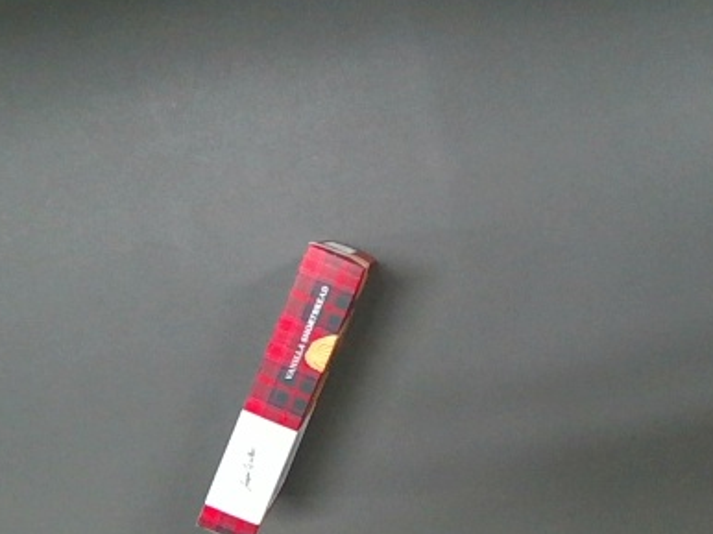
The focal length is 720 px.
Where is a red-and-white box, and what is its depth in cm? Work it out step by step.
Pixel: (287, 392)
Endpoints: (255, 378), (314, 403)
Span in the image = √((314 - 255)² + (403 - 378)²) = 64 px
Real span ≈ 4.4 cm
Distance = focal length · real span / span in the image = 720 · 4.4 / 64 = 49.5 cm
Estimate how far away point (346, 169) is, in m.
0.546
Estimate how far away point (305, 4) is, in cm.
52.6
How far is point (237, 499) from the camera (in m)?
0.507
